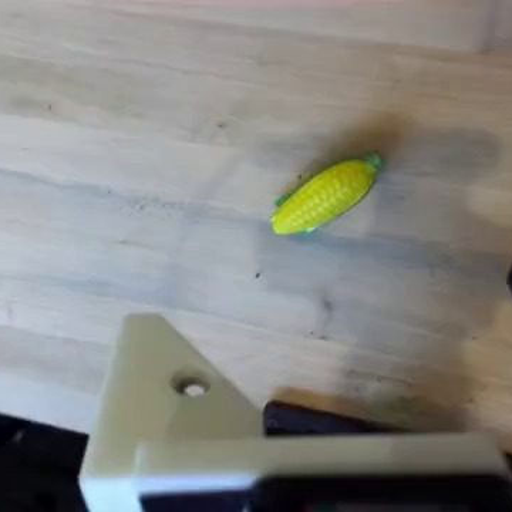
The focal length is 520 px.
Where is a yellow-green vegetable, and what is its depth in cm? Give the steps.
Position in the image: (329, 195)
Edges: (271, 222), (383, 166)
Apparent size = √((383 - 271)² + (222 - 166)²) = 125 px
Actual size ≈ 9.3 cm
Distance = focal length · actual size / apparent size = 520 · 9.3 / 125 = 38.7 cm
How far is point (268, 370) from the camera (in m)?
0.412
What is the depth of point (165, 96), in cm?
41.3
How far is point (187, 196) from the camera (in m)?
0.414
